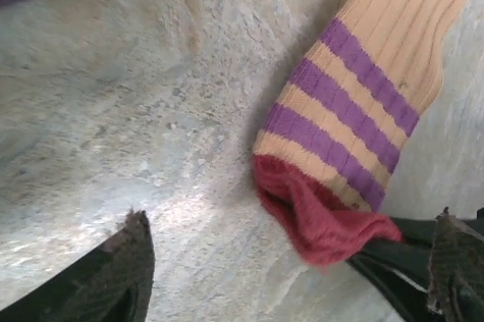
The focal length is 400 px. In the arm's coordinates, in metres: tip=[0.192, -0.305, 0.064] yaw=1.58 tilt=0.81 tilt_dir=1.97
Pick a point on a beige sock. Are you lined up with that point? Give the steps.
Beige sock: at (376, 74)
Going straight down, the gripper lands at: (174, 175)
Error right in the picture: about 0.098 m
Error up in the picture: about 0.026 m
Picture right, in the arm's axes = (cos(yaw), sin(yaw)) = (cos(1.58), sin(1.58)) = (-0.009, 1.000)
Picture up, in the arm's axes = (-sin(yaw), cos(yaw)) = (-1.000, -0.009)
Move = error right * picture right + error up * picture up = 0.098 * (-0.009, 1.000) + 0.026 * (-1.000, -0.009) = (-0.027, 0.098) m
Goal = tip + move = (0.192, -0.305) + (-0.027, 0.098) = (0.165, -0.207) m
Length of the move = sqrt((-0.027)^2 + 0.098^2) = 0.102 m
Lined up (within 0.02 m)? 0.102 >= 0.02, so no
